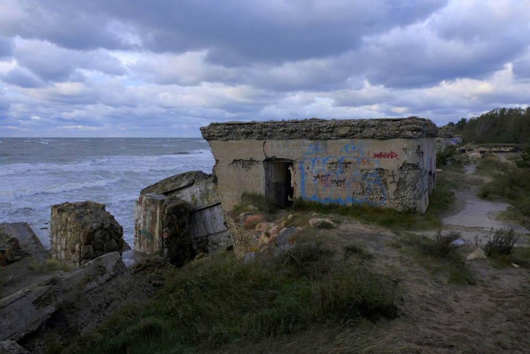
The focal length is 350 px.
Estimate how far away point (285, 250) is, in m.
5.219
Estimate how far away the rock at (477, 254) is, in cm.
566.0
